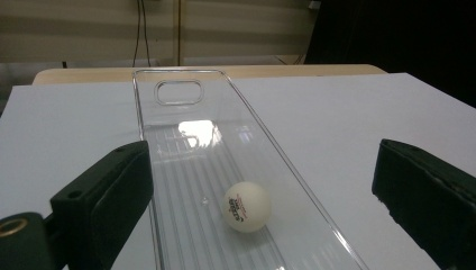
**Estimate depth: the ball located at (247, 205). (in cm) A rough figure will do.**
Around 19 cm

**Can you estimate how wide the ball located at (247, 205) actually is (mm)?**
Around 38 mm

